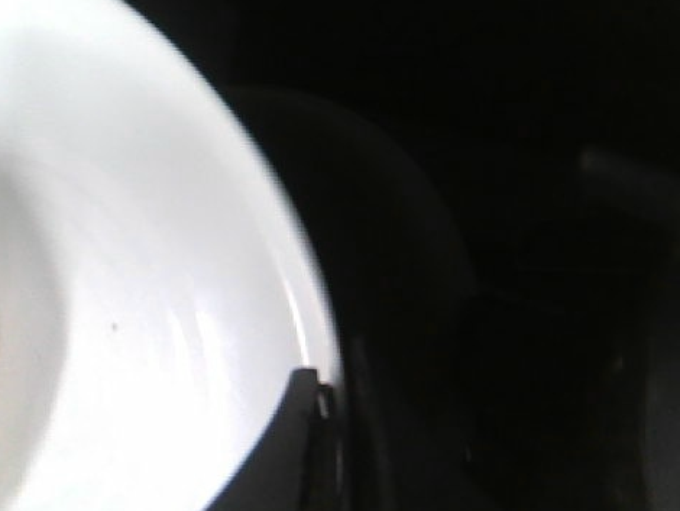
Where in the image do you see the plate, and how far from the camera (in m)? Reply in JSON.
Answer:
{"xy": [87, 186], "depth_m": 0.149}

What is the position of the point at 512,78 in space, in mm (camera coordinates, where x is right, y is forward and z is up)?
(41, 167, 41)

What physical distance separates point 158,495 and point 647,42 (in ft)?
0.468

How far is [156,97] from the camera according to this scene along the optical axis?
0.133 metres

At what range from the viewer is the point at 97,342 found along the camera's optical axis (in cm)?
15.3

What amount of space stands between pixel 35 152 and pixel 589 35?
12.5cm

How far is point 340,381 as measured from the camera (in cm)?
10.6

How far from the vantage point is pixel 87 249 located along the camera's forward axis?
0.151m

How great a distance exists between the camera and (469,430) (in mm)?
168

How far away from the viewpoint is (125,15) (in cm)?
13.0

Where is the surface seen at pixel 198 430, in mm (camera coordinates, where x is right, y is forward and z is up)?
(-28, 145, -35)

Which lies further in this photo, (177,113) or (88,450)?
(88,450)

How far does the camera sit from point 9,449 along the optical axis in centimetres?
16.4

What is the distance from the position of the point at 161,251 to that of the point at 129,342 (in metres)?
0.022

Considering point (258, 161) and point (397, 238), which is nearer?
point (258, 161)

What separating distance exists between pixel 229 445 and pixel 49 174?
69 mm

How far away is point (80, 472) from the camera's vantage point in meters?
0.157

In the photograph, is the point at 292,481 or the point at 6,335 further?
the point at 6,335
